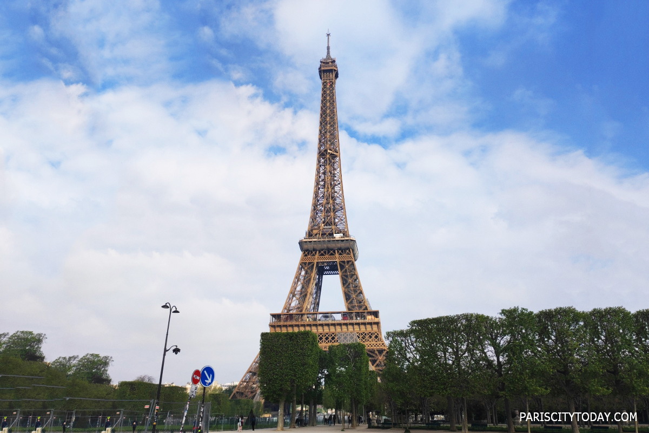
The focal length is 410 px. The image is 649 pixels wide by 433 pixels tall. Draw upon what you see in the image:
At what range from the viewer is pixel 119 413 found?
3222cm

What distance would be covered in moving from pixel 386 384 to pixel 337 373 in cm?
535

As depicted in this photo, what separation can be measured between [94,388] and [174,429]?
1044 inches

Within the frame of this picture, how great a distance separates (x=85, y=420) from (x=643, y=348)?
42.3 meters

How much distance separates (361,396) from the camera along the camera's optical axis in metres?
42.1

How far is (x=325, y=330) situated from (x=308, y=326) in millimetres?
2599

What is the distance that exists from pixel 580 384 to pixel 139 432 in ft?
104

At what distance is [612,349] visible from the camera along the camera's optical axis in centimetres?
3055

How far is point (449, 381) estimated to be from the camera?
3350cm

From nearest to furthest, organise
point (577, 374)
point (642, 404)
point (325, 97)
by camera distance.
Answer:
point (577, 374) < point (642, 404) < point (325, 97)

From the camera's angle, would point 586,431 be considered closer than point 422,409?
Yes

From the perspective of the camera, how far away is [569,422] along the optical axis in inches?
1845

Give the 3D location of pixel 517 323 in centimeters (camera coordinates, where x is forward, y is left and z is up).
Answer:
(3281, -1531, -846)

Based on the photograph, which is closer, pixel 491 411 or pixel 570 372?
pixel 570 372

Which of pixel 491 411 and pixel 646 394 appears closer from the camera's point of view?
pixel 646 394

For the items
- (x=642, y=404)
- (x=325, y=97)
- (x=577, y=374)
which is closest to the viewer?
(x=577, y=374)

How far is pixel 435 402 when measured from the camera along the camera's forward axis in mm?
53188

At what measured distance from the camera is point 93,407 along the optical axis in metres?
42.7

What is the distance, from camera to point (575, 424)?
90.2 feet

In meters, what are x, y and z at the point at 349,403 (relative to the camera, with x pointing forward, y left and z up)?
(48.75, -2.96, -21.98)

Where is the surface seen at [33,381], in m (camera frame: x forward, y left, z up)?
(41.47, 29.14, -16.53)

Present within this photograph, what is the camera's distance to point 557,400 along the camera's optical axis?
162ft

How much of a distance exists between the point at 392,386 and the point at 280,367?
422 inches
